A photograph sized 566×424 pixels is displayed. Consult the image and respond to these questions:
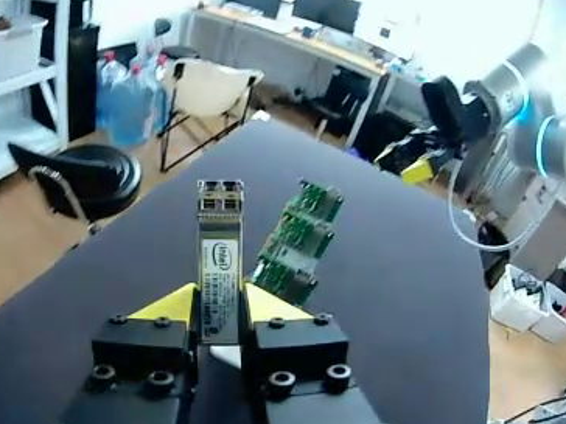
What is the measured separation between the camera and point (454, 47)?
2454 millimetres

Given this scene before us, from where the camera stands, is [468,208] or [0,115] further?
[468,208]

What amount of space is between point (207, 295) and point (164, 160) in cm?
183.8

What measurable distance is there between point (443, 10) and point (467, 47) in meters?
0.397

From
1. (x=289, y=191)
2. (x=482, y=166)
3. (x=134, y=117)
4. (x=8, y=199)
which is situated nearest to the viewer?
(x=289, y=191)

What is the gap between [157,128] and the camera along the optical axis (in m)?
1.978

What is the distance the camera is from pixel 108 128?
1.800 meters

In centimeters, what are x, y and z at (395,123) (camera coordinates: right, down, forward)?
(94.6, -68.5, 250.7)

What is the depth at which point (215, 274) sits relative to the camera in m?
0.112

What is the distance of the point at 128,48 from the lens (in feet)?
6.853

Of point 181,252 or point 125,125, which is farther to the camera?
point 125,125

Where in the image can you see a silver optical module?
(218, 244)

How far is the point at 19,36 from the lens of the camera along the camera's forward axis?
0.846m

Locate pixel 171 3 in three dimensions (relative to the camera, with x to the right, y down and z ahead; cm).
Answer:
(-89.8, -178.0, 226.7)

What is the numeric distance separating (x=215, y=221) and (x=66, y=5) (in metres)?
1.522

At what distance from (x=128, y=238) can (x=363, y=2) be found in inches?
123.00

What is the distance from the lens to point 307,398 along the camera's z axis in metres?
0.070

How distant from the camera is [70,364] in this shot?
27.8 cm
